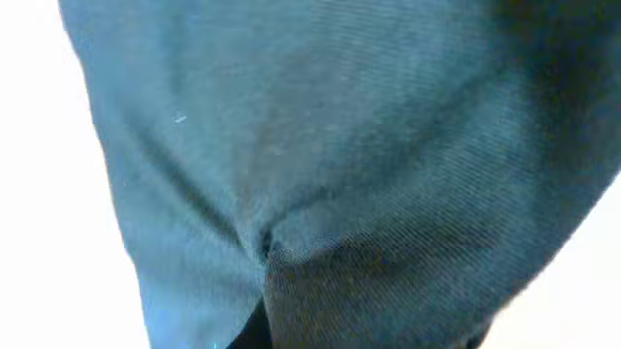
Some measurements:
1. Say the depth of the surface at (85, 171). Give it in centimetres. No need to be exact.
18
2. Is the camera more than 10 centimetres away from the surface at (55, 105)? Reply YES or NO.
YES.
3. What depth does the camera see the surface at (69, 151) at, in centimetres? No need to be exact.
18
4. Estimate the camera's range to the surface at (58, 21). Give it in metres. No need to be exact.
0.14
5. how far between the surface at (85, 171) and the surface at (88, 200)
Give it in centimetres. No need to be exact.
2
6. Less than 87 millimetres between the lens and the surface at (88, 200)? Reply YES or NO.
NO.
